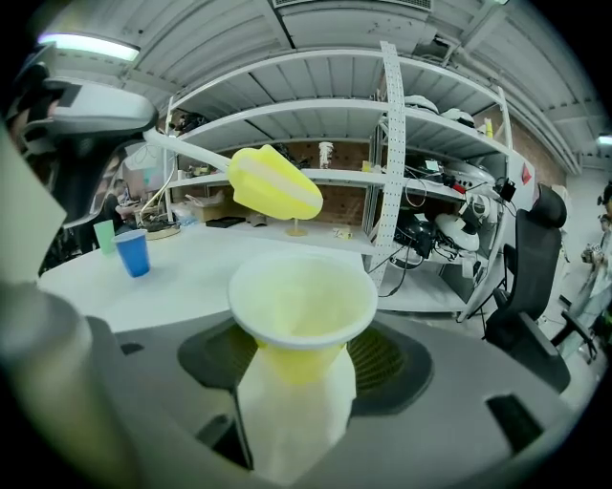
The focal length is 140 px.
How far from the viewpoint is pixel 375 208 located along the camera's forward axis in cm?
125.6

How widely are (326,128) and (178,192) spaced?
2181 millimetres

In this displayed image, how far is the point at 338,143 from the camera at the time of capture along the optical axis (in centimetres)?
122.0

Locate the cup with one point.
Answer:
(300, 307)

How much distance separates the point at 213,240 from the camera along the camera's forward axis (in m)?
0.383

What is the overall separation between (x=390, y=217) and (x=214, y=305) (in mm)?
872

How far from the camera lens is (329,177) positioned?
2.509 feet

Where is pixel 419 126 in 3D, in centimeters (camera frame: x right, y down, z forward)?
(75.6, -74.8, 65.0)

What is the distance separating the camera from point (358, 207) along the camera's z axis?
138.1cm

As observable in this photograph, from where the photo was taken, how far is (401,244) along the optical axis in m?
0.836

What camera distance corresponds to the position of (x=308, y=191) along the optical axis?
0.128 meters

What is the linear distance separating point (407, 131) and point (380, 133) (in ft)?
1.027

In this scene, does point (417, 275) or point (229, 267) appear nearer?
point (229, 267)

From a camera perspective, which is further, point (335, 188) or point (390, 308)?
point (335, 188)

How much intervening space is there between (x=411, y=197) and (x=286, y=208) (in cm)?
145.7

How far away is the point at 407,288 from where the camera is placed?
3.508 ft

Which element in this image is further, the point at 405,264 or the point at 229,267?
the point at 405,264

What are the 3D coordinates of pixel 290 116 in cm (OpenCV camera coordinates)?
(-9.9, -85.4, 82.2)
